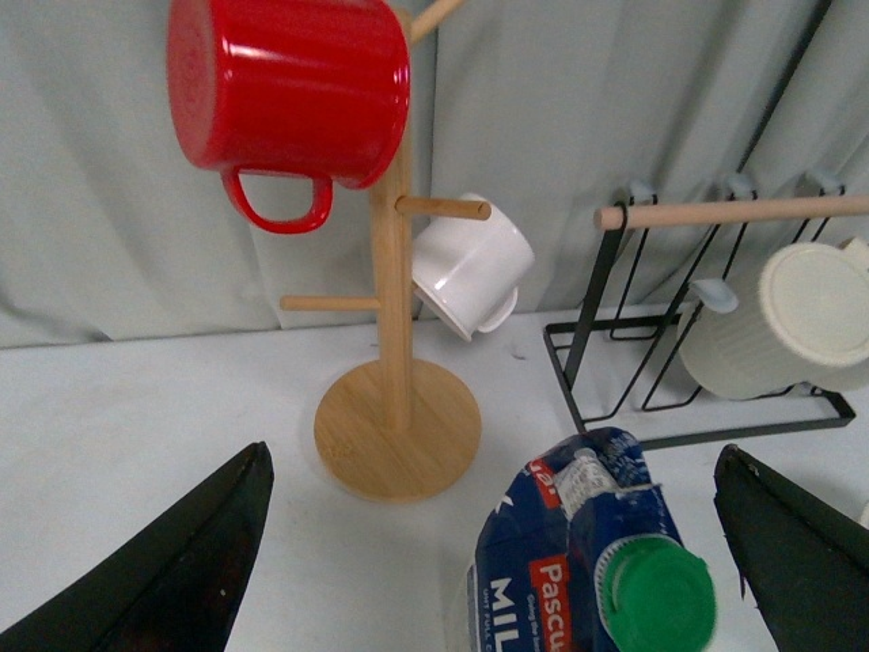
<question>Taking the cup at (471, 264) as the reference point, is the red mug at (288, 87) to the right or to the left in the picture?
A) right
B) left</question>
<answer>B</answer>
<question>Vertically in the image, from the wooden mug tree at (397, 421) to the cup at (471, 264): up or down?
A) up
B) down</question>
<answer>A</answer>
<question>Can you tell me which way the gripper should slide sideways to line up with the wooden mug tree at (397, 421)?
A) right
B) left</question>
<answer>B</answer>
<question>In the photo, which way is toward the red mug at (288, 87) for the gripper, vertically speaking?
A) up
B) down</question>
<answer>A</answer>
